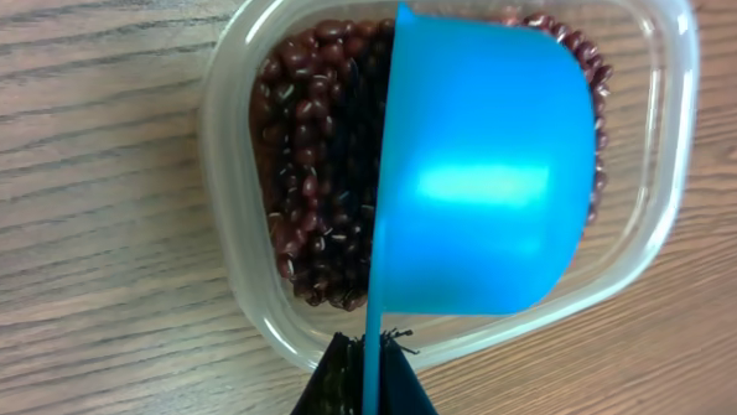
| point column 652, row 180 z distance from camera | 25.2 cm. |
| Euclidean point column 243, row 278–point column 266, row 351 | 3.9 cm. |
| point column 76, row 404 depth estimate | 16.1 cm. |
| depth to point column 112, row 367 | 16.2 cm. |
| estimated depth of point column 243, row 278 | 17.2 cm. |
